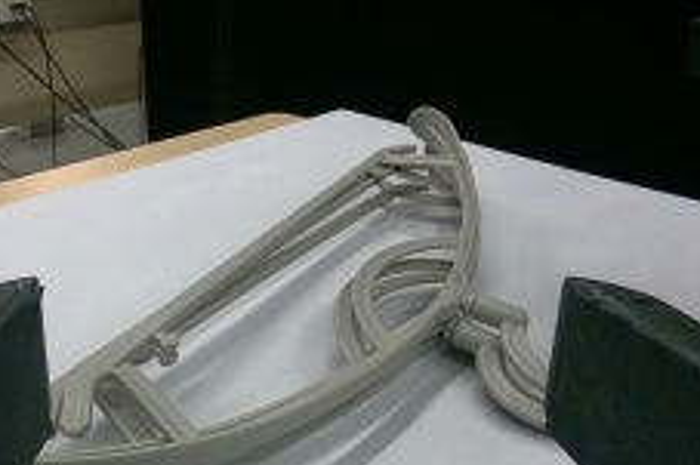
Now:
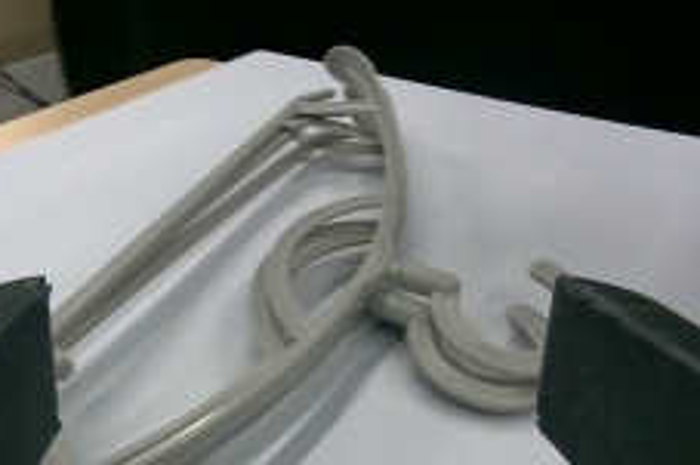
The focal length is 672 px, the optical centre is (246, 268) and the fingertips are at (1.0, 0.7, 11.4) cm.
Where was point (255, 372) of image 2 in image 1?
[336, 374]
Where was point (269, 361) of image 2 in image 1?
[351, 366]
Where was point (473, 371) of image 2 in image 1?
[538, 396]
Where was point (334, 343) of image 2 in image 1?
[408, 361]
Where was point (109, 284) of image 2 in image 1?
[207, 293]
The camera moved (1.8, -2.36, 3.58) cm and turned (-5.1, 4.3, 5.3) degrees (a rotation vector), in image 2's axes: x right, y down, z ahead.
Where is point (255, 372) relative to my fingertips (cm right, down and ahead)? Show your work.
Match in image 1: (336, 374)
Lens distortion: small
Without the rotation = (336, 374) rotated by (5.1, -4.3, -5.3) degrees = (291, 307)
Parallax in y = 307 - 372 = -65 px
Pixels from centre = 307 - 268 = 39 px
Depth = (focal length × move down - pixels from centre × move ahead) / parallax = (672 × (-2.36) - 39 × 3.58) / (-65) = (-1585.92 - 139.62) / (-65) = -1725.54 / (-65) = 26.5 cm
Right of the camera = (x - centre x) × depth / focal length = (255 - 246) × 26.5 / 672 = 0.4 cm
Down from the camera = (y - centre y) × depth / focal length = (372 - 268) × 26.5 / 672 = 4.1 cm
Offset = (right, down, depth) - fingertips = (0.4, 4.1, 26.5) - (1.0, 0.7, 11.4) = (-0.6, 3.4, 15.1) cm
Would the fingertips close on that exact spot? no
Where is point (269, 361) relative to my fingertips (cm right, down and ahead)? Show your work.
Match in image 1: (351, 366)
Lens distortion: small
Without the rotation = (351, 366) rotated by (5.1, -4.3, -5.3) degrees = (305, 297)
Parallax in y = 297 - 361 = -64 px
Pixels from centre = 297 - 268 = 29 px
Depth = (focal length × move down - pixels from centre × move ahead) / parallax = (672 × (-2.36) - 29 × 3.58) / (-64) = (-1585.92 - 103.82) / (-64) = -1689.74 / (-64) = 26.4 cm
Right of the camera = (x - centre x) × depth / focal length = (269 - 246) × 26.4 / 672 = 0.9 cm
Down from the camera = (y - centre y) × depth / focal length = (361 - 268) × 26.4 / 672 = 3.7 cm
Offset = (right, down, depth) - fingertips = (0.9, 3.7, 26.4) - (1.0, 0.7, 11.4) = (-0.1, 3.0, 15.0) cm
Would the fingertips close on that exact spot? no
